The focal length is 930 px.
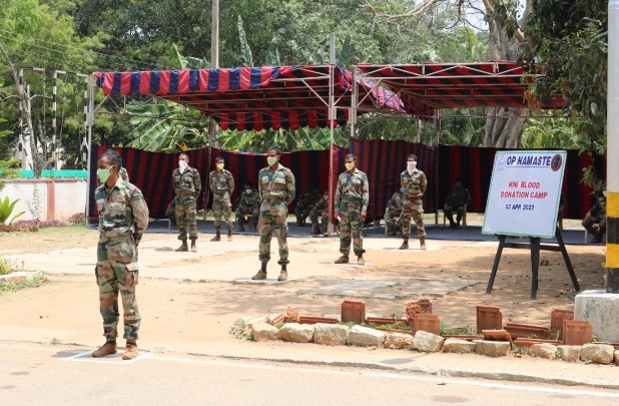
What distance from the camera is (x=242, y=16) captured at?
40602 mm

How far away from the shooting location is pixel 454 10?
95.2ft

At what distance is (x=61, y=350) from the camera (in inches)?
342

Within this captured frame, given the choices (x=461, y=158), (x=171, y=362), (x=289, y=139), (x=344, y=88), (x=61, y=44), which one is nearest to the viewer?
(x=171, y=362)

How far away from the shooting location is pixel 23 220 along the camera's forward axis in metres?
26.0

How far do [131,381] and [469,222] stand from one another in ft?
73.6

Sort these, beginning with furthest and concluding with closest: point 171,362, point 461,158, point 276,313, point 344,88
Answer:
point 461,158, point 344,88, point 276,313, point 171,362

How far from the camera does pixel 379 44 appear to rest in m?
44.3

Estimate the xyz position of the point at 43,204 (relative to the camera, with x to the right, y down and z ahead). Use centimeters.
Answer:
(-773, 3, 2696)

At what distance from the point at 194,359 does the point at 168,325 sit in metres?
1.87

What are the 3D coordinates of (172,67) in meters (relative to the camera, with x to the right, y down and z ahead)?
(-6.25, -6.18, 42.40)

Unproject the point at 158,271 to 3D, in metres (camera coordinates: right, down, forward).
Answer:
(-2.42, 1.09, 14.89)

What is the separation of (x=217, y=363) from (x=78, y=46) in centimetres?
3525

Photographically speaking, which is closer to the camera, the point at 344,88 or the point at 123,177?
the point at 123,177

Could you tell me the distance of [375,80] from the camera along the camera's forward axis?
21642 millimetres

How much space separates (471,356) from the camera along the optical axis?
830 centimetres

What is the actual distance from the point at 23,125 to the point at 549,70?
28.6 metres

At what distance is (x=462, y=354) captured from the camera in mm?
8375

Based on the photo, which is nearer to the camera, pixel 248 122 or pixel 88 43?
pixel 248 122

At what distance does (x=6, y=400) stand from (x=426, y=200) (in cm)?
2078

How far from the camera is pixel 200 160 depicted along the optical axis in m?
26.7

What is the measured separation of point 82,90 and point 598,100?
107 feet

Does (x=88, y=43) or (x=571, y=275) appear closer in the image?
(x=571, y=275)
